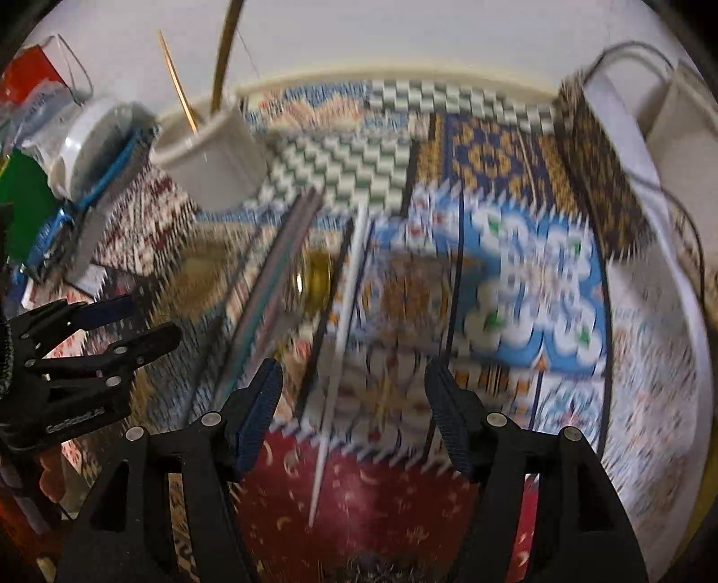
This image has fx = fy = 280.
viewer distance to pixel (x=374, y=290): 7.4 inches.
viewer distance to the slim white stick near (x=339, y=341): 7.1 inches.
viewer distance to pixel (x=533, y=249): 6.9 inches.
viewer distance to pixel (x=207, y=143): 6.5 inches.
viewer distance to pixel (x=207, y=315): 8.1 inches.
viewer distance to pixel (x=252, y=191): 9.3 inches.
